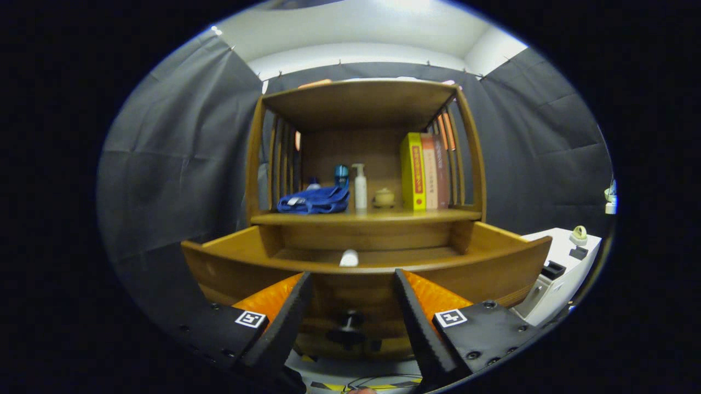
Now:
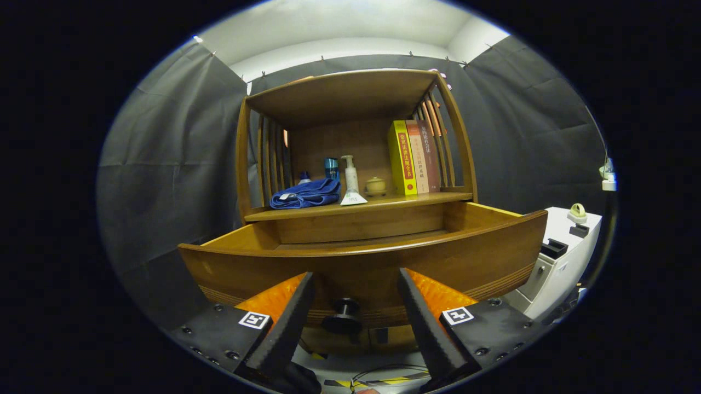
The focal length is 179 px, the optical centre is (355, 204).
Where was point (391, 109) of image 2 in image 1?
[406, 120]
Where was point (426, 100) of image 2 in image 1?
[442, 114]
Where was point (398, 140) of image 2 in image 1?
[411, 154]
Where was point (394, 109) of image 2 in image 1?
[409, 120]
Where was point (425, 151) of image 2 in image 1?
[438, 166]
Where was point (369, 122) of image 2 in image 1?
[388, 133]
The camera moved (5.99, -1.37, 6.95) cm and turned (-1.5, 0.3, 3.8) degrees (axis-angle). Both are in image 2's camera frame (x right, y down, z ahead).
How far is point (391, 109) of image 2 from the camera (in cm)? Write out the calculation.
Same point in image 1: (406, 120)
Lens distortion: too large to triangulate
Depth by eye ≈ 57.5 cm
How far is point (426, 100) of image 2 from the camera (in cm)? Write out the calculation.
Same point in image 1: (442, 114)
Lens distortion: too large to triangulate
Depth by eye ≈ 45.8 cm
